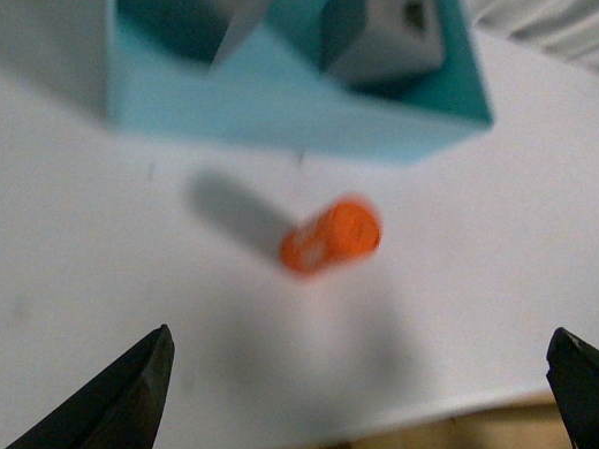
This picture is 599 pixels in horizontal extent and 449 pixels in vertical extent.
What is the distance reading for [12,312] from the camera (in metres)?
0.284

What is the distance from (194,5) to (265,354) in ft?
0.848

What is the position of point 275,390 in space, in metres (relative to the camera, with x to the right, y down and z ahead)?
(-0.018, 0.126, 0.346)

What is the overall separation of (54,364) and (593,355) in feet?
0.969

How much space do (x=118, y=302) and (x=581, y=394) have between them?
11.43 inches

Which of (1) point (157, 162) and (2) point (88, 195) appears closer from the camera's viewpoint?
(2) point (88, 195)

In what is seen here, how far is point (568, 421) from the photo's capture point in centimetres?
9.0

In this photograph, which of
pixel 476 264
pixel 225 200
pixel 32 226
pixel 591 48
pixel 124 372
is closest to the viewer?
pixel 124 372

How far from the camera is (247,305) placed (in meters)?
0.356

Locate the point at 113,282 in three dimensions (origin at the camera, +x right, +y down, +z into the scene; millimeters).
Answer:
(-128, 40, 317)

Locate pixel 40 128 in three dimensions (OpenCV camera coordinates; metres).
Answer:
(-0.182, -0.068, 0.327)

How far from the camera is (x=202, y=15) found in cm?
32.9

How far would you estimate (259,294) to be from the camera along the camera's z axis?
1.192 feet

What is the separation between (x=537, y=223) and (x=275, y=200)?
1.206ft

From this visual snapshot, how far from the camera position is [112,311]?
31.1 centimetres

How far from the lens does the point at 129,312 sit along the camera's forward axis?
12.44 inches

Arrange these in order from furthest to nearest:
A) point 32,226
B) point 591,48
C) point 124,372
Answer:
1. point 591,48
2. point 32,226
3. point 124,372

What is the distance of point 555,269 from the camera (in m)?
0.561

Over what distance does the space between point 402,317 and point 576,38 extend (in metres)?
0.550

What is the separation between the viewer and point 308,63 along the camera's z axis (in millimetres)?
460

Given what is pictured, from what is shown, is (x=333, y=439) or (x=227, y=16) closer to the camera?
(x=227, y=16)

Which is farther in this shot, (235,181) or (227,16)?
(235,181)

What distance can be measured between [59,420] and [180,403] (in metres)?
0.263
